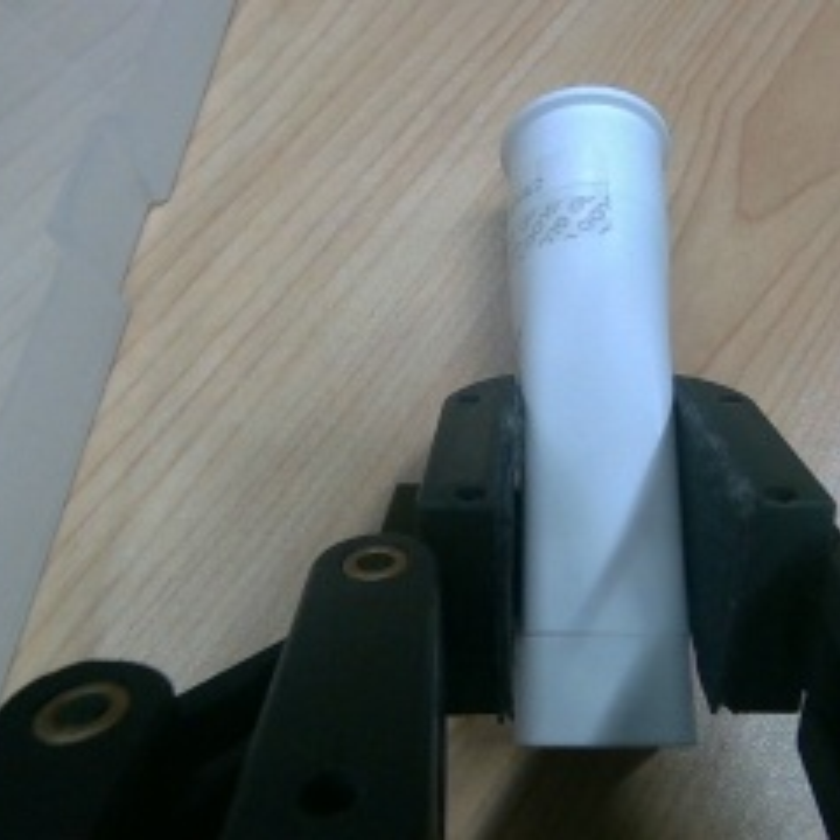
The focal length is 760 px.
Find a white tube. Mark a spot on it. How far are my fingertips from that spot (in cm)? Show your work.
Where the fingertips would meet: pixel (586, 470), depth ≈ 11.4 cm
White tube: pixel (593, 421), depth ≈ 8.8 cm
Forward = object depth − fingertip depth = 8.8 − 11.4 = -2.6 cm
Right of the fingertips ≈ -0.1 cm
Down from the fingertips ≈ -0.7 cm
Straight-line distance = √(forward² + right² + down²) = √((-2.6)² + (-0.1)² + (-0.7)²) = 2.7 cm
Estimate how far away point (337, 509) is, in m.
0.112
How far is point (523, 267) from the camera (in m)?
0.097
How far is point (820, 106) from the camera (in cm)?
14.4
